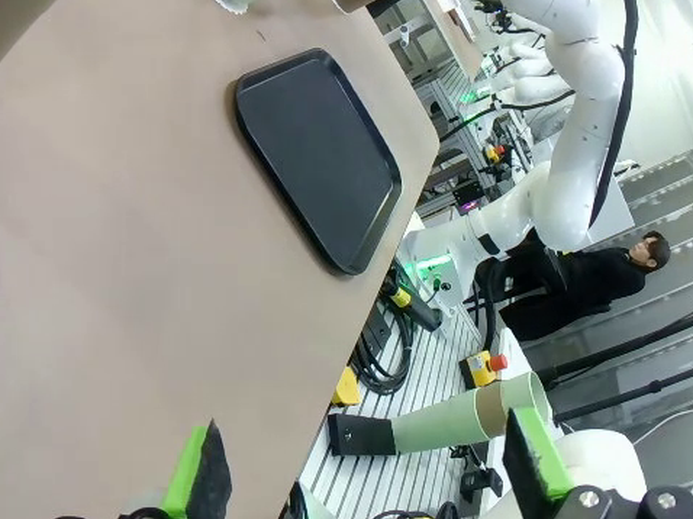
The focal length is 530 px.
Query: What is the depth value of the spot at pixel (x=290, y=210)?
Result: The camera is 22 inches from the spot at pixel (x=290, y=210).
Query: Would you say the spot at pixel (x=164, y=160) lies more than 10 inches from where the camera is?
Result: yes
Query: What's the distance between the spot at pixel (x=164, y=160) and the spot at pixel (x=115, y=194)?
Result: I get 3 inches.
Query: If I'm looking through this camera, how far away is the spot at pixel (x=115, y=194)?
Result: I'd estimate 14 inches.
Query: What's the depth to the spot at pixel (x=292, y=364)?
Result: Approximately 18 inches.
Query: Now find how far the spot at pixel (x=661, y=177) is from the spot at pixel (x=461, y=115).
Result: It's about 140 inches.
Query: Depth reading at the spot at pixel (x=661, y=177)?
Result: I'd say 189 inches.
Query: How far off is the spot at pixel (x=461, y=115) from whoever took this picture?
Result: It's 99 inches away.
